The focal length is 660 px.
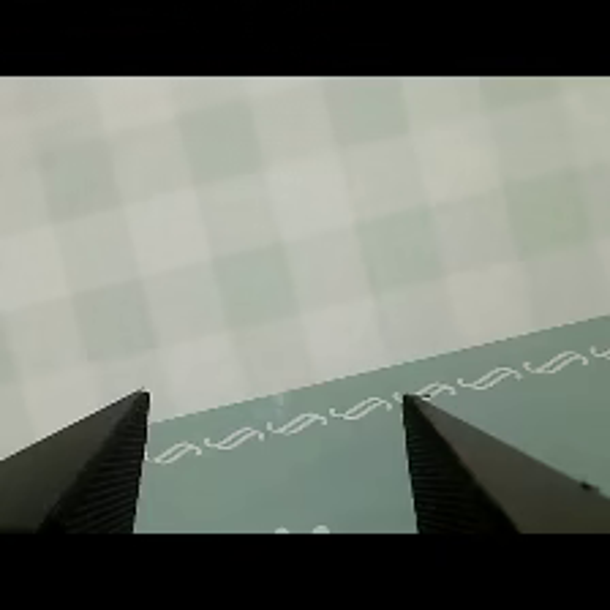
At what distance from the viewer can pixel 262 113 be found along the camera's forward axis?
1.118 feet

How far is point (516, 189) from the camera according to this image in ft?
1.108

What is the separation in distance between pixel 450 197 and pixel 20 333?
9.45 inches

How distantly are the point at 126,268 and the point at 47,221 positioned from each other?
0.049 meters

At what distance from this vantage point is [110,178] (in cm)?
34.7

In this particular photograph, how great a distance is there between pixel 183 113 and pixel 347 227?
0.343 feet

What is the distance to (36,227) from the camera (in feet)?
1.148

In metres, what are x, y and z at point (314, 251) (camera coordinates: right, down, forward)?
(0.016, -0.034, 0.344)

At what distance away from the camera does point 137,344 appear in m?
0.351

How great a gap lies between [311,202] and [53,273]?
14.3cm

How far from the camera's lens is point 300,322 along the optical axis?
347 millimetres

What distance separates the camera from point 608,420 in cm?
34.2

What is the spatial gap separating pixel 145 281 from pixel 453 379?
0.171 m

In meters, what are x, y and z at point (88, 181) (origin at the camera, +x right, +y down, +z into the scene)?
(-0.104, -0.072, 0.347)

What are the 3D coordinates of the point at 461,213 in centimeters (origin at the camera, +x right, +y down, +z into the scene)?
(9.2, -5.3, 34.0)

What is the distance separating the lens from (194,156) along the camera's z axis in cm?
34.4

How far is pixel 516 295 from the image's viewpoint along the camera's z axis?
34.1 cm
